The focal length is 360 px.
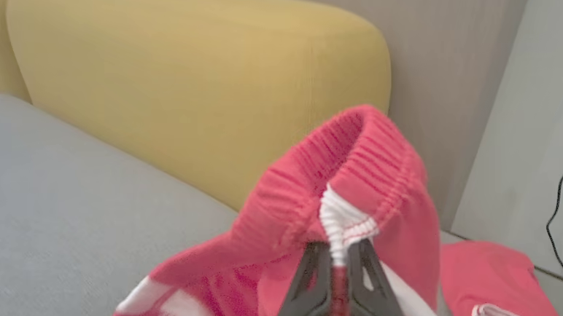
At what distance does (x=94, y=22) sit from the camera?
0.894 metres

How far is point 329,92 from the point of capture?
1.992 ft

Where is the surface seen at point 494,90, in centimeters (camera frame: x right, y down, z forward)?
(48.4, -15.8, 77.8)

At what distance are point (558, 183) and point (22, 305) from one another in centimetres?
107.3

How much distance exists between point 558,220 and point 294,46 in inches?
31.60

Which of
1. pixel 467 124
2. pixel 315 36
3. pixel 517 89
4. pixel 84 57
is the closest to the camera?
pixel 315 36

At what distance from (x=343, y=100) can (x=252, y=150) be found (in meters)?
0.186

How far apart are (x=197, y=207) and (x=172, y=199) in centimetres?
5.0

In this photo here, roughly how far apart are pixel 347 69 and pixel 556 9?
0.493 metres

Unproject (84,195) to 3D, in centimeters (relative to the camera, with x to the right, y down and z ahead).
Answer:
(-35.3, 7.1, 69.4)

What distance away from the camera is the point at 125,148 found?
38.11 inches

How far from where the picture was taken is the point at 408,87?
72.9cm

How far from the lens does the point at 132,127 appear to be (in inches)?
36.02

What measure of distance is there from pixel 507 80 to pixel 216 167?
2.295ft

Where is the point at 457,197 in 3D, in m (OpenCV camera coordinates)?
(0.414, 0.089, 0.789)

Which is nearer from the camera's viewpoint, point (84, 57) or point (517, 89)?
point (517, 89)

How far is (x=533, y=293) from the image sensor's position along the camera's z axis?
0.409 m

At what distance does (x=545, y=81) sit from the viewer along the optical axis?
0.755 m

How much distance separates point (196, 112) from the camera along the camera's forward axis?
2.441 ft

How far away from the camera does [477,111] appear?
2.244 feet

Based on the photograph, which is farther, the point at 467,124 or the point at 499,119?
the point at 499,119

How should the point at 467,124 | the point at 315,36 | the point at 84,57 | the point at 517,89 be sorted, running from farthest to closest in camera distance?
the point at 84,57 → the point at 517,89 → the point at 467,124 → the point at 315,36
